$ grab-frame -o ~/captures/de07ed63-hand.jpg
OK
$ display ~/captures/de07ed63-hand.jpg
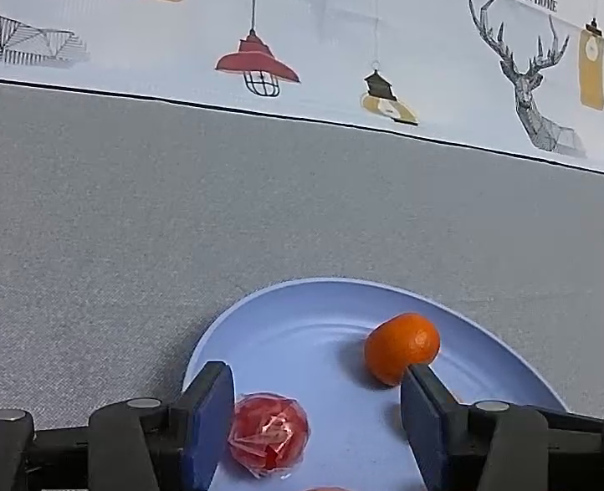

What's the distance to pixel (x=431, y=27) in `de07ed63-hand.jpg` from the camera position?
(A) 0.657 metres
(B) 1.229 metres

A

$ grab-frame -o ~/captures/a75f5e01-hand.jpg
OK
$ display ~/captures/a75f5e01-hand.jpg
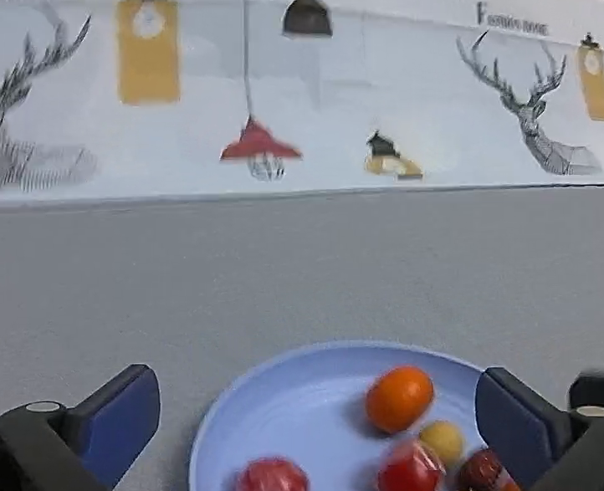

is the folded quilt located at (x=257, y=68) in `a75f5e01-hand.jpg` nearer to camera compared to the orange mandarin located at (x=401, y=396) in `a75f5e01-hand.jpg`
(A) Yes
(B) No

B

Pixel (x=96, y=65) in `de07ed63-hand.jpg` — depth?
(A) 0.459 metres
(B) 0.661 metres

A

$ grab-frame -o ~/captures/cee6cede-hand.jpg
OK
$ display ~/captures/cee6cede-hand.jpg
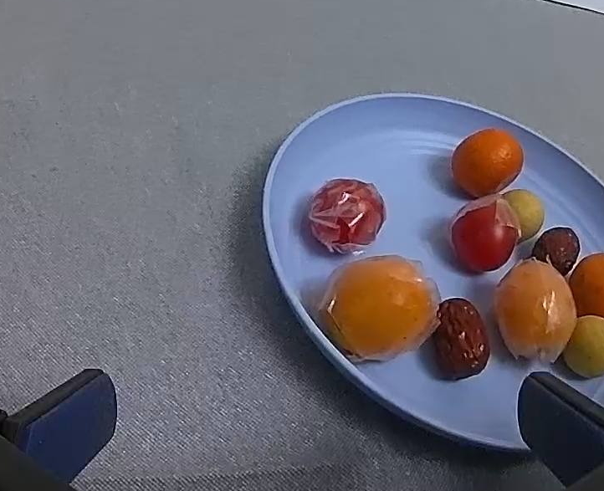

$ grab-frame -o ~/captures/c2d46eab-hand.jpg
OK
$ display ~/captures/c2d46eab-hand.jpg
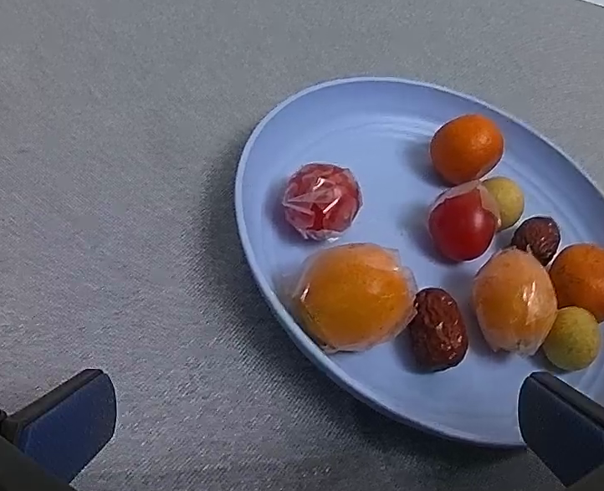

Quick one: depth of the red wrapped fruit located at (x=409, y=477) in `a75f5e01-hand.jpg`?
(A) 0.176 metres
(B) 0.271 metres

B

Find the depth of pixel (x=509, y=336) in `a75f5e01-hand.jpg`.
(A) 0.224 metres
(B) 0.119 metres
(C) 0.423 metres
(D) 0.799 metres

C

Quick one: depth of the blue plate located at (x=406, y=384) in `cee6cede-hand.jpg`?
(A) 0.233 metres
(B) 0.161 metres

A

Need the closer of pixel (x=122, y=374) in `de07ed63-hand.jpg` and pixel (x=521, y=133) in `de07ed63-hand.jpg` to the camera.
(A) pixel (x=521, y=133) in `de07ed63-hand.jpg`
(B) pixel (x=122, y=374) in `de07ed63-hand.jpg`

B

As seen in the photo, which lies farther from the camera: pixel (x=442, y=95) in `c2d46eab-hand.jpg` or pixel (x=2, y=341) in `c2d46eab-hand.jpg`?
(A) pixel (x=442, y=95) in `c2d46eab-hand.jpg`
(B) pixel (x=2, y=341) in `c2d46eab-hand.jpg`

A

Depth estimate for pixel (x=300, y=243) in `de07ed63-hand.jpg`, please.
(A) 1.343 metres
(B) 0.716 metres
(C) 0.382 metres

C

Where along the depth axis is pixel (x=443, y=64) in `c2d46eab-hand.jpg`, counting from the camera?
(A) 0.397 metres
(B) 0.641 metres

A

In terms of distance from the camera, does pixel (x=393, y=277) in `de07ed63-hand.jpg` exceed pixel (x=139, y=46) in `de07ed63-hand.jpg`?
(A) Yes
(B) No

B

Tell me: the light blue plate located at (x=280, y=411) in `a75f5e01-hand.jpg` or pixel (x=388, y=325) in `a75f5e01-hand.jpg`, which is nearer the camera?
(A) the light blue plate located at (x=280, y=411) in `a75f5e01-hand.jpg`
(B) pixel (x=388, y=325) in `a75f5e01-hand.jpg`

A

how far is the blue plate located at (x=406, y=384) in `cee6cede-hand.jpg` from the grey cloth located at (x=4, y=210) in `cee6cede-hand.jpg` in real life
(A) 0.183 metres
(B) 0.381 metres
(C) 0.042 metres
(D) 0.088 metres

A

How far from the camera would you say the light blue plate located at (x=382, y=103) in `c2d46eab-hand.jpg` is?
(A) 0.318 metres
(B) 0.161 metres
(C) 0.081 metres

A

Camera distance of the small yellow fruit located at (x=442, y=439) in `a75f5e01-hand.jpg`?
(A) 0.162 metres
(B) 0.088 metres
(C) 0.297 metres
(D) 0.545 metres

C

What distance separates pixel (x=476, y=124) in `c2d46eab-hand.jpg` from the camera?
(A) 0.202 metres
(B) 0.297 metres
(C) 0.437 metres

B

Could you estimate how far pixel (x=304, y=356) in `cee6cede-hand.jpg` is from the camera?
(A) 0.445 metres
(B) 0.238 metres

B

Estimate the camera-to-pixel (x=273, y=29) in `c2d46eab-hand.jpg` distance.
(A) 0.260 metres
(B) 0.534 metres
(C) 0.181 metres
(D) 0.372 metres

D

